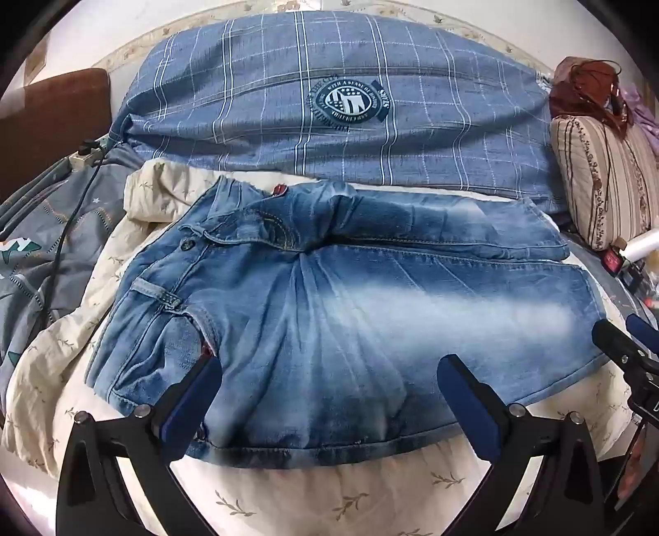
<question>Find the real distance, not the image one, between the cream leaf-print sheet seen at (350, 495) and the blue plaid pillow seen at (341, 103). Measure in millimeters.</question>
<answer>Approximately 532 millimeters.</answer>
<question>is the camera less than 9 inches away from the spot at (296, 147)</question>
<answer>No.</answer>
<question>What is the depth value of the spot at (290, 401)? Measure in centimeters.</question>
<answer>Somewhere near 14.6 centimeters.</answer>
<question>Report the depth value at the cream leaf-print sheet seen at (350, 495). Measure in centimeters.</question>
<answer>The depth is 11.5 centimeters.</answer>
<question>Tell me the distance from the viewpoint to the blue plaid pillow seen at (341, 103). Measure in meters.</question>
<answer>0.380 meters from the camera.</answer>
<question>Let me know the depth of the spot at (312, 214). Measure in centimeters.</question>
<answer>About 23.8 centimeters.</answer>
